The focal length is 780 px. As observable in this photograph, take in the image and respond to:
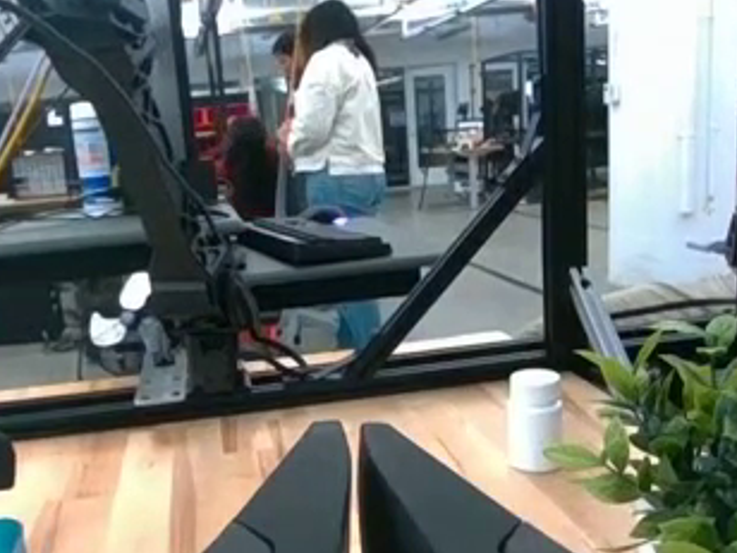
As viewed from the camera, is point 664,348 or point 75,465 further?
point 75,465

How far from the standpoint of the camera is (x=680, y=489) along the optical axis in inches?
15.04

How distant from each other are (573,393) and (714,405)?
15.74 inches

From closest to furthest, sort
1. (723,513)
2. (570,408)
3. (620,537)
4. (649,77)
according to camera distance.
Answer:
(723,513)
(620,537)
(570,408)
(649,77)

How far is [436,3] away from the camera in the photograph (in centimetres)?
399.9

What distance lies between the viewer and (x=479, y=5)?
4020 mm

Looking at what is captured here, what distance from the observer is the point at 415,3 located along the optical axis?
13.108 ft

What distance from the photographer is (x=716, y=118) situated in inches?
138.19

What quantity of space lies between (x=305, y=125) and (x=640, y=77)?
1.880m

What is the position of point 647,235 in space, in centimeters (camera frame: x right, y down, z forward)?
(124.6, -17.8, 368.0)

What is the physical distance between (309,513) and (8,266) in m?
1.121

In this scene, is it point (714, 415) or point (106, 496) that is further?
point (106, 496)

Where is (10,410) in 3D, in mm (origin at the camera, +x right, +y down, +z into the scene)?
(-377, 140, 772)

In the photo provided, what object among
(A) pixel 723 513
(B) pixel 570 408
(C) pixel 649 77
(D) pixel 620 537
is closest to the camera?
(A) pixel 723 513

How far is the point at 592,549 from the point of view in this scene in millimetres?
499

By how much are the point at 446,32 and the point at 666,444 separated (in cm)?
388.4

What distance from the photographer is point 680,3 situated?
137.27 inches

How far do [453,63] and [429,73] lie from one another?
0.127 metres

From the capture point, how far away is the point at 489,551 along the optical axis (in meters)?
0.069

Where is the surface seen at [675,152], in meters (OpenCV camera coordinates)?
(1.329, -0.538, 3.587)

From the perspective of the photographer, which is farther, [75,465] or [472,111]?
[472,111]

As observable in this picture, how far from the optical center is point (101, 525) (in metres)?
0.559

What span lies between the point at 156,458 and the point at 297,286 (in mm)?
487
